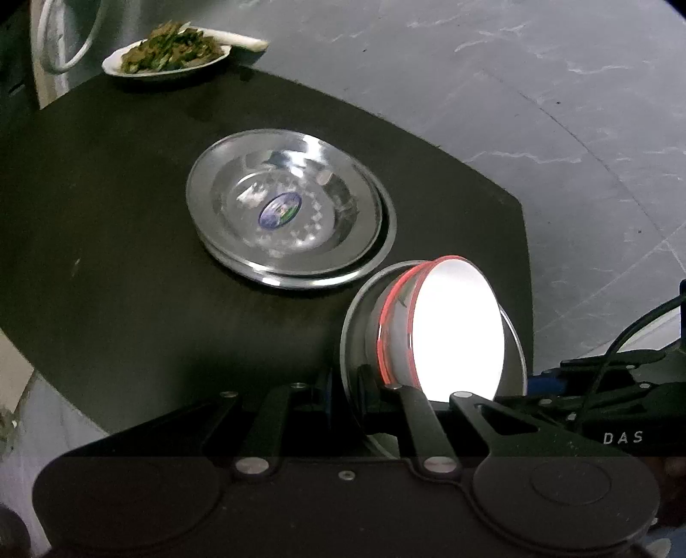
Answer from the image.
**Which one is more in the foreground, pixel (442, 235) or pixel (332, 307)? Tell me briefly.**
Pixel (332, 307) is nearer the lens.

**Which one is more in the foreground, pixel (569, 187) or pixel (108, 202)? Tell me briefly.**
Pixel (108, 202) is nearer the lens.

**Which one is more in the foreground, pixel (543, 174) or pixel (160, 110)? Tell me briefly.**
Pixel (160, 110) is nearer the lens.

